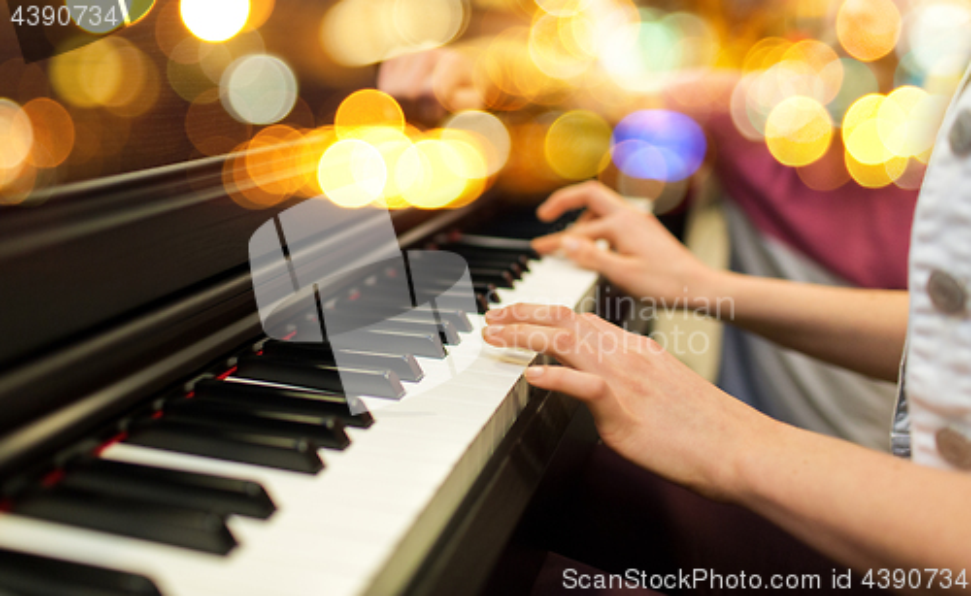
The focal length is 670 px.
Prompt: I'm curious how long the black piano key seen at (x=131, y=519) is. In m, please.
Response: around 0.085 meters

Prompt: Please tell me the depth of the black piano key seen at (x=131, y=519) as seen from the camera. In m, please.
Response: around 0.260 meters

